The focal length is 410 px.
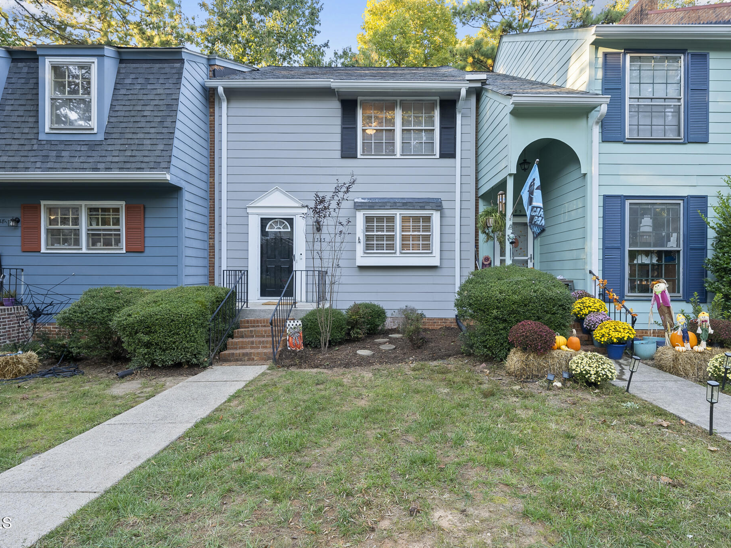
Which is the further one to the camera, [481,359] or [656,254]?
[656,254]

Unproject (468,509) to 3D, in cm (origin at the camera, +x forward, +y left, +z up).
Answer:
(247, -63, -143)

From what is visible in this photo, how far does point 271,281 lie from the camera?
30.6ft

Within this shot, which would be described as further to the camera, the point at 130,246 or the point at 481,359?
the point at 130,246

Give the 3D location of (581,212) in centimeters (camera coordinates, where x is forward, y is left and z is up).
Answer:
(765, -411, 118)

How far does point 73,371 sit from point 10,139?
520cm

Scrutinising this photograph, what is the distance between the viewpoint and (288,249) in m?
9.29

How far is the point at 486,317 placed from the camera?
5.88m

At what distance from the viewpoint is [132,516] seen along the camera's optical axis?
2.46m

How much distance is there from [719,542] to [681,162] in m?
7.54

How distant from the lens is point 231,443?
3.49 metres

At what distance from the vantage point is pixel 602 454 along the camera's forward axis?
3.11 meters

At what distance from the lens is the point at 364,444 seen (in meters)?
3.40

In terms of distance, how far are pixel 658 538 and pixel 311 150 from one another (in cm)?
876

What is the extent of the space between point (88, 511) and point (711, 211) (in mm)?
9744

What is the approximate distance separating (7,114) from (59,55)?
1568mm

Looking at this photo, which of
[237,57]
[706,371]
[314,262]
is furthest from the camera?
[237,57]

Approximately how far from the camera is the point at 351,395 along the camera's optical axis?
4751mm

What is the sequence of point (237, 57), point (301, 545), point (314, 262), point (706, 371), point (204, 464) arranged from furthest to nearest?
point (237, 57) → point (314, 262) → point (706, 371) → point (204, 464) → point (301, 545)

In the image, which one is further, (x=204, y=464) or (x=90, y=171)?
(x=90, y=171)

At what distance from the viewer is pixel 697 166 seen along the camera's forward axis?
7446mm

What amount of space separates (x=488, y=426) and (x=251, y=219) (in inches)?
283

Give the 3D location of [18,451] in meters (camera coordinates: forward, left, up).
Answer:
(3.54, 2.89, -1.48)
